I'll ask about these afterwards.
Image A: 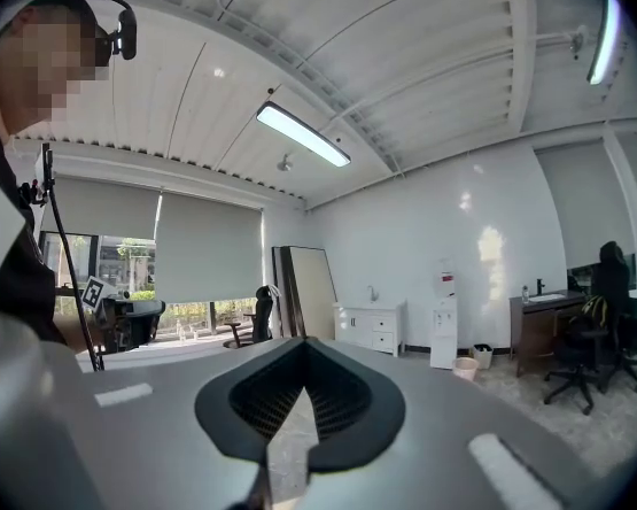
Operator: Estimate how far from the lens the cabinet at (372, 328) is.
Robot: Approximately 2.32 m
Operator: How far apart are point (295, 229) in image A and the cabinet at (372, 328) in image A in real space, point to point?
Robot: Approximately 2.42 m
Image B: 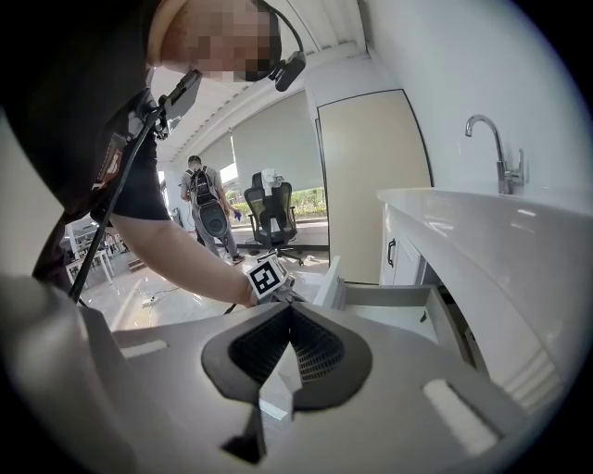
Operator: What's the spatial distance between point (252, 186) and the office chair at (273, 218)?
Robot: Approximately 0.44 m
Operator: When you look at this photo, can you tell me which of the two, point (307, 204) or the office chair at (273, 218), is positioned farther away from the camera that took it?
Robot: Point (307, 204)
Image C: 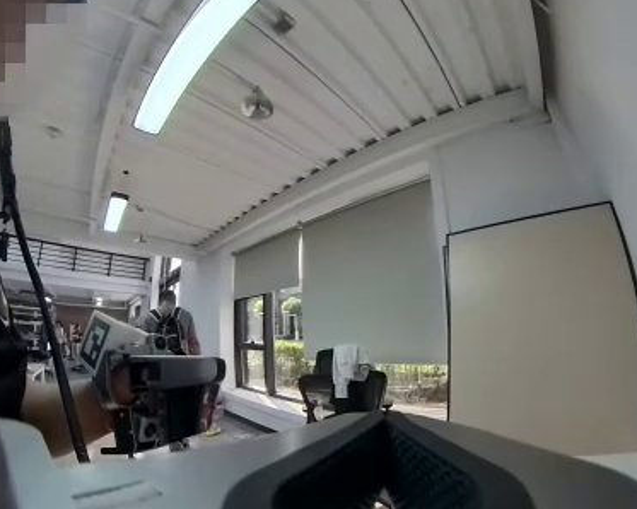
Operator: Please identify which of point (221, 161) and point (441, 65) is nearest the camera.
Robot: Point (441, 65)
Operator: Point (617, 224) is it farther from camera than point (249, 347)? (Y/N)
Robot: N
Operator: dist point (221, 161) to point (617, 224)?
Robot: Approximately 3.19 m
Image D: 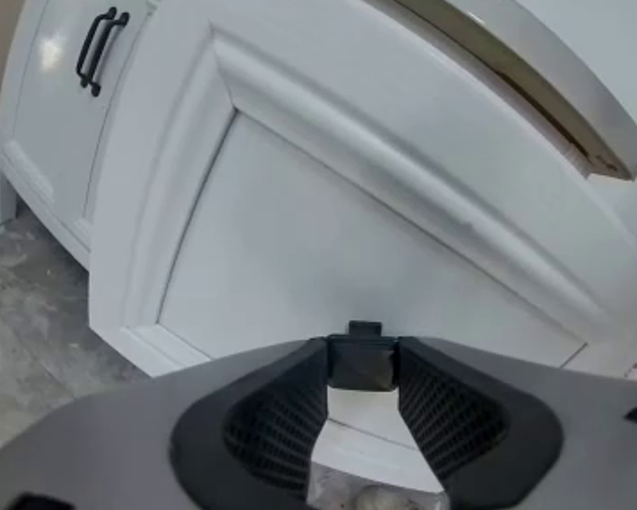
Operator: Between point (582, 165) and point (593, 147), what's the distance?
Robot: Approximately 0.03 m
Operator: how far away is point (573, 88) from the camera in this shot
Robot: Approximately 0.15 m
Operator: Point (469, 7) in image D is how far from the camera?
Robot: Approximately 0.14 m
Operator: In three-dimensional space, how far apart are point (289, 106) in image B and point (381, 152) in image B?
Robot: Approximately 1.84 m
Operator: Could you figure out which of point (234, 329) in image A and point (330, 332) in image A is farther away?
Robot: Point (330, 332) in image A
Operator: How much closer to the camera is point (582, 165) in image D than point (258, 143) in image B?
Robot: 2.08 m
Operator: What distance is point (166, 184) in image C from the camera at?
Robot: Approximately 3.06 m
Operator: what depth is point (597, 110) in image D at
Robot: Approximately 0.15 m
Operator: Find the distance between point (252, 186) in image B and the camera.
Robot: Approximately 1.51 m
